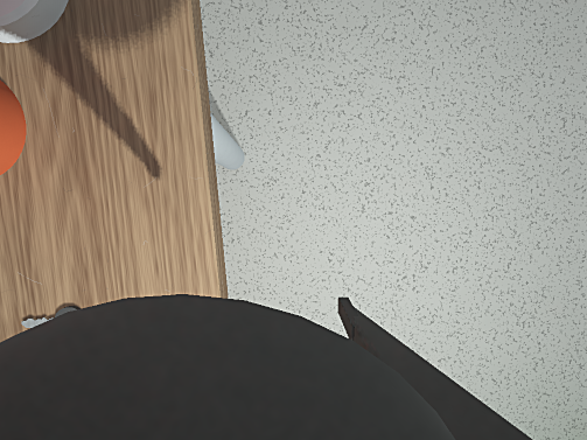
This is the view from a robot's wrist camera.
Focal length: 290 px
Is the spot at pixel (46, 0) located more distant from the camera compared to the spot at pixel (318, 26)?
Answer:
no
Along the viewing direction, how far away is the spot at pixel (114, 61)?
Answer:
around 7.9 inches
Estimate the true distance between the spot at pixel (96, 211) and the spot at pixel (318, 26).
Answer:
around 42.1 inches
